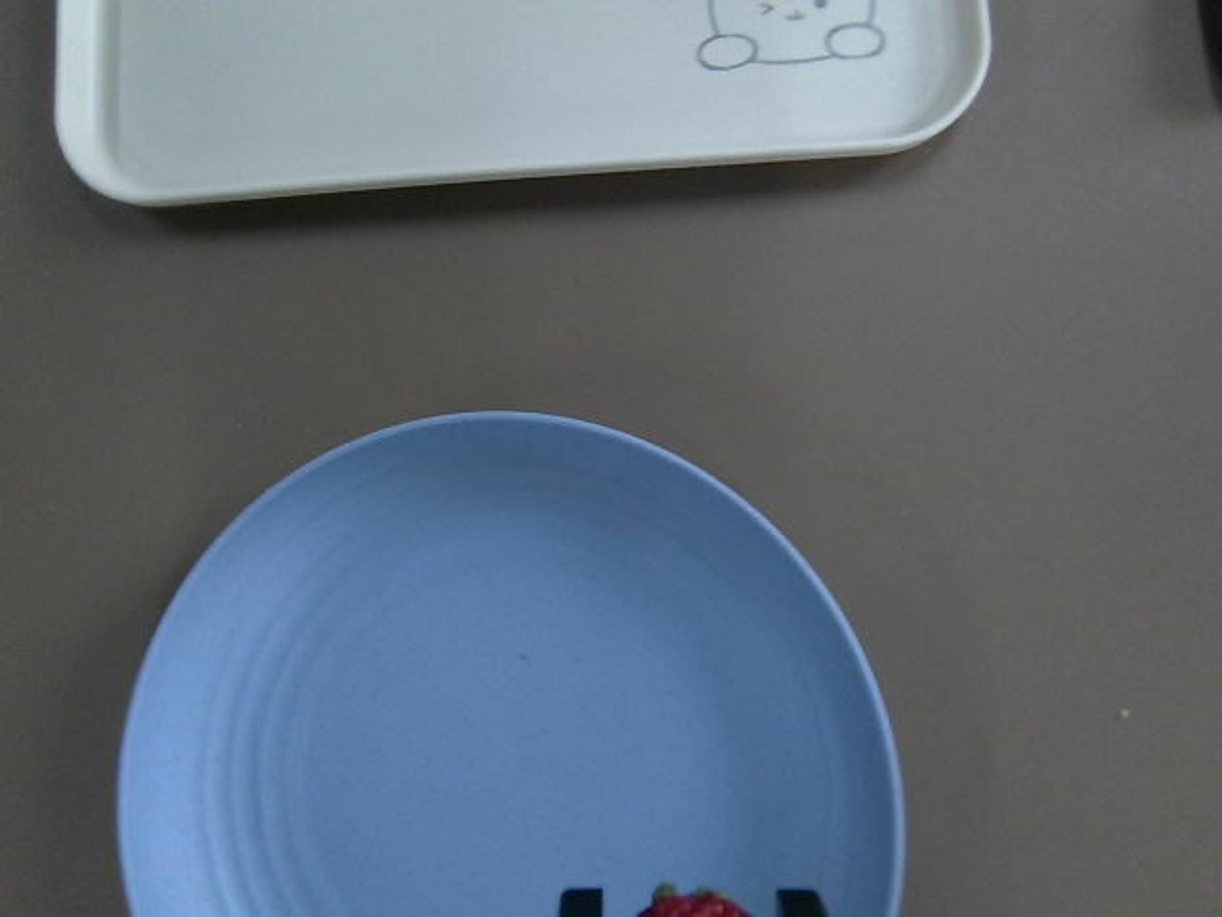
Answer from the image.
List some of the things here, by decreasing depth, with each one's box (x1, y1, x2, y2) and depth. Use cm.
white tray: [57, 0, 989, 204]; 30.6 cm
blue plate: [118, 413, 903, 917]; 27.5 cm

